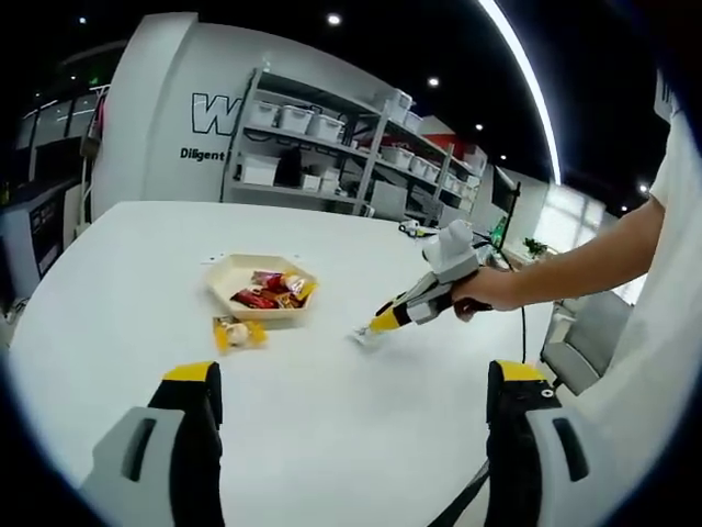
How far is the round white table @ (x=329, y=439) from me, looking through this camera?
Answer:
~19.7 centimeters
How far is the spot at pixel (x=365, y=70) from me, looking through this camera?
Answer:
~248.1 centimeters
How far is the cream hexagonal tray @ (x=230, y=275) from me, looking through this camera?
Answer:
~42.5 centimeters
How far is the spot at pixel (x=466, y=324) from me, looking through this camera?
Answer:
~52.1 centimeters
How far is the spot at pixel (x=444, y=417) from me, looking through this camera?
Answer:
~25.3 centimeters
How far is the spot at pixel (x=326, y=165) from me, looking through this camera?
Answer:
~290.3 centimeters
